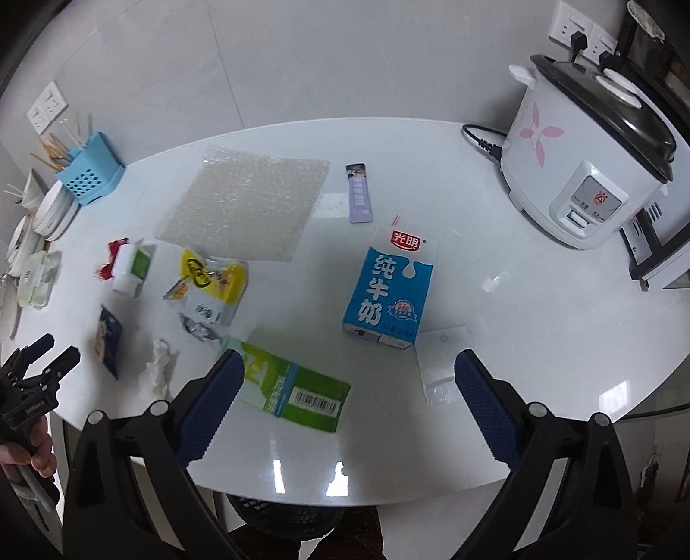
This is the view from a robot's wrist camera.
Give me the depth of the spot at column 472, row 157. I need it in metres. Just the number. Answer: 0.367
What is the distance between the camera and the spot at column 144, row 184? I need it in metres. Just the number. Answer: 0.373
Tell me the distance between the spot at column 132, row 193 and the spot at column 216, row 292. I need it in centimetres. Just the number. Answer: 35.3
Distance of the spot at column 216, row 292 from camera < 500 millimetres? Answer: yes
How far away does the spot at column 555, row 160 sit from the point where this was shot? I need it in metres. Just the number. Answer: 0.211
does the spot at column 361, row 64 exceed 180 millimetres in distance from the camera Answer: yes
